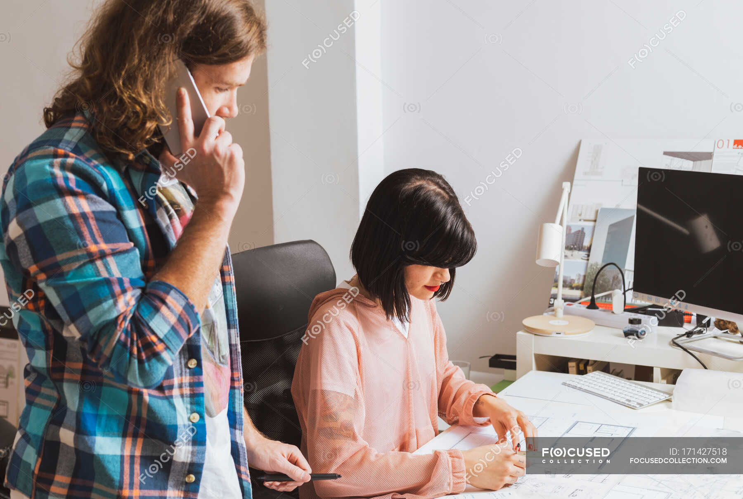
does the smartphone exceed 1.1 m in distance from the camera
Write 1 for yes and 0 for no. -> 1
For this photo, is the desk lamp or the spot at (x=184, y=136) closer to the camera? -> The desk lamp and the spot at (x=184, y=136) differ in depth, and the closer of them is the spot at (x=184, y=136).
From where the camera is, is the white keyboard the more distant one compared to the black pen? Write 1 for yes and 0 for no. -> 1
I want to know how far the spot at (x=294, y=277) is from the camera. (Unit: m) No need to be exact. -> In camera coordinates, the spot at (x=294, y=277) has a depth of 2.2 m.
